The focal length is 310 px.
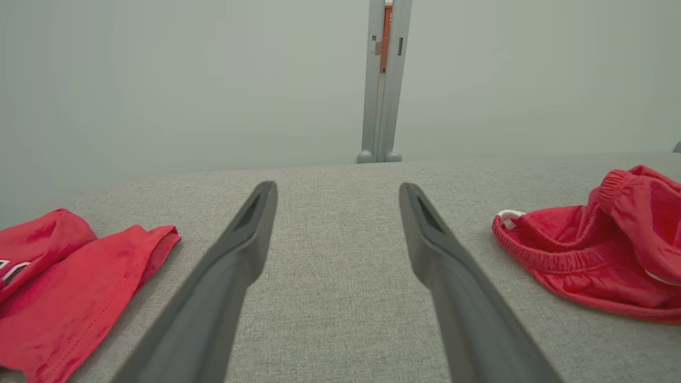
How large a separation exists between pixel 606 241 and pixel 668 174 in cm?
31.0

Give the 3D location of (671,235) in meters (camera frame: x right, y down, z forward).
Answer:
(0.233, 0.031, 0.213)

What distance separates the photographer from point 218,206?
0.329m

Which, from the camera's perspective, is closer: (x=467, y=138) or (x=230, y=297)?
(x=230, y=297)

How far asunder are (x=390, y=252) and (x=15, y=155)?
2.813ft

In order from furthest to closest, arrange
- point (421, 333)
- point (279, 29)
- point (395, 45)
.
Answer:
point (395, 45) → point (279, 29) → point (421, 333)

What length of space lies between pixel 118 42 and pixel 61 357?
59.3cm

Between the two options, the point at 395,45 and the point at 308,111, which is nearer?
the point at 395,45

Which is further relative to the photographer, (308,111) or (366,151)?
(366,151)

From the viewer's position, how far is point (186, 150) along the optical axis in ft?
2.231

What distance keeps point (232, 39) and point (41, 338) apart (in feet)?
1.827

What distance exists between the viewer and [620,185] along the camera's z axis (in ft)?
0.744

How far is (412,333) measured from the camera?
211 millimetres

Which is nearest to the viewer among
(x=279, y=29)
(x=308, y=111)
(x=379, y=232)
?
(x=379, y=232)

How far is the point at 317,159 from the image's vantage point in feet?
2.436

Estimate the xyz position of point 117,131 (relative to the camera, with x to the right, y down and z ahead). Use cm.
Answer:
(-48.7, -13.2, 63.2)

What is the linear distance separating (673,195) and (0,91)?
1.002 metres

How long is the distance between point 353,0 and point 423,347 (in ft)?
1.956

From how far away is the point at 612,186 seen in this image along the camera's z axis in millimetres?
230

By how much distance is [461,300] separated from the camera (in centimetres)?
6.8

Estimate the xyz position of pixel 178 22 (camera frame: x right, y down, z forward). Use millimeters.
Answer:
(-306, -322, 543)

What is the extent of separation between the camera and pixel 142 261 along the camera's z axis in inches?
8.80

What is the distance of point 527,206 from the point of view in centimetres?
33.8
